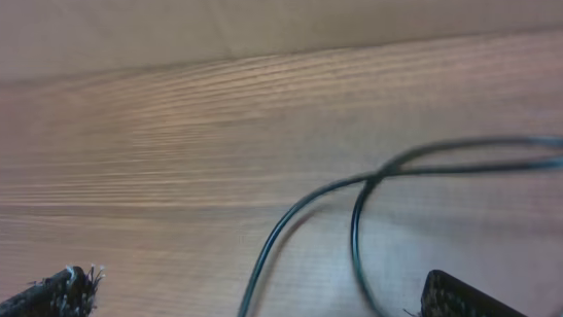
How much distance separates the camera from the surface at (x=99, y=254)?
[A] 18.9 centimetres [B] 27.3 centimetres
[B] 27.3 centimetres
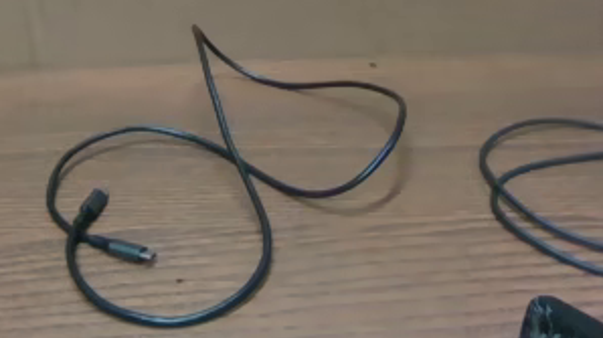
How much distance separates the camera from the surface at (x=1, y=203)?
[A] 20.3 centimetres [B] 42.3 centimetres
[B] 42.3 centimetres
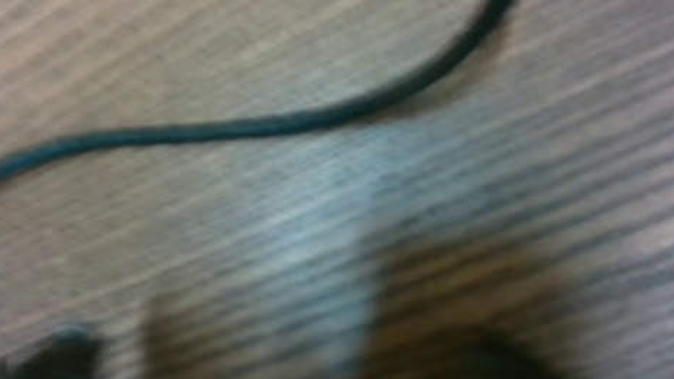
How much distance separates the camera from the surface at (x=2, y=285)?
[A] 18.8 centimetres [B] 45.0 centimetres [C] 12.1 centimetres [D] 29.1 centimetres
[C] 12.1 centimetres
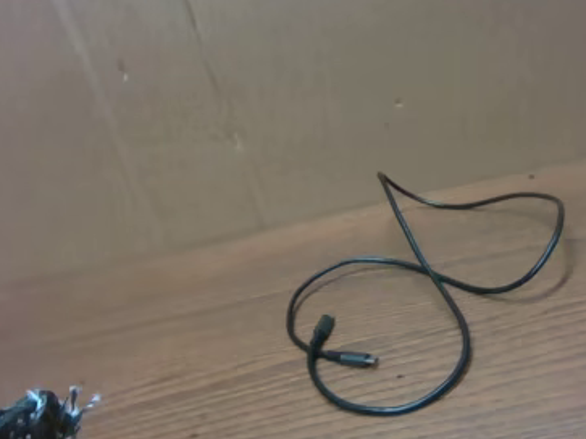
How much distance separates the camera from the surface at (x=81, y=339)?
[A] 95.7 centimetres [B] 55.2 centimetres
[B] 55.2 centimetres
